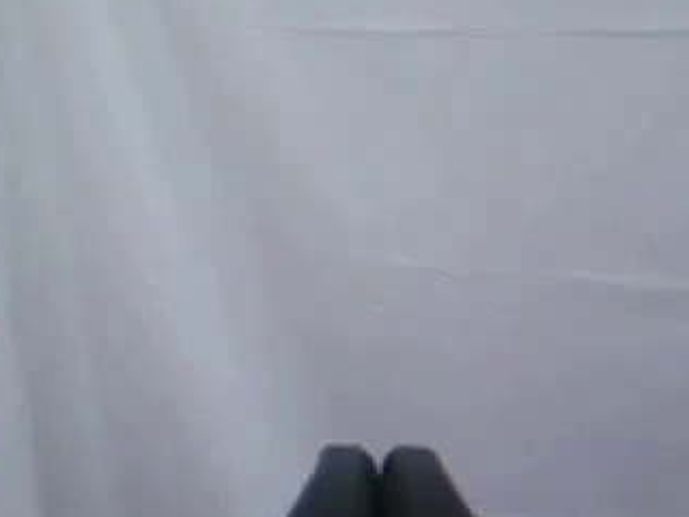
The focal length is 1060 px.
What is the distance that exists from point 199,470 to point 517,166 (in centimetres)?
54.8

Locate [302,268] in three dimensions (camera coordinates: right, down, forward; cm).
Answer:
(-4.8, 1.1, 122.0)

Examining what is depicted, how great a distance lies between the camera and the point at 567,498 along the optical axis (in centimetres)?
117.3

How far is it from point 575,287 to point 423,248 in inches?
6.70

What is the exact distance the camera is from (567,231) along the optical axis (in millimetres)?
1114

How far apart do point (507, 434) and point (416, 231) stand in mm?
248

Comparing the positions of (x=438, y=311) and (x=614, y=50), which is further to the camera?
(x=438, y=311)

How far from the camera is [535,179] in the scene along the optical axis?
1114mm

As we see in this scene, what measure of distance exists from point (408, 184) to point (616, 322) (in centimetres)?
26.6

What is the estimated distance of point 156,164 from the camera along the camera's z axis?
4.108 feet

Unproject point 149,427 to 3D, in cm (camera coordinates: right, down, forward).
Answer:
(-24.4, 21.1, 132.8)

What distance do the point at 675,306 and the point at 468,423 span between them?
0.263 m

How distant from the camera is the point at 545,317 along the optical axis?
1.141 meters

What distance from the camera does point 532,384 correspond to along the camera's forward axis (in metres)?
1.161

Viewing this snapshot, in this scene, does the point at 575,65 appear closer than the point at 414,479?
No

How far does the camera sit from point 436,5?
1.111 m

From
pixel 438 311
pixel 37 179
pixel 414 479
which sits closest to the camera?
pixel 414 479

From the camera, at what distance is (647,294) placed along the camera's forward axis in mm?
1100

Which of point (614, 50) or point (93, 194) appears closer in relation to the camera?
point (614, 50)

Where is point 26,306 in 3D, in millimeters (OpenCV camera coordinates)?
(-404, 62, 1354)

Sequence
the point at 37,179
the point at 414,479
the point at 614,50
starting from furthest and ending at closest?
the point at 37,179 > the point at 614,50 > the point at 414,479

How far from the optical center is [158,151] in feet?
4.094

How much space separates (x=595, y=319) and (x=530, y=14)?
1.068 feet
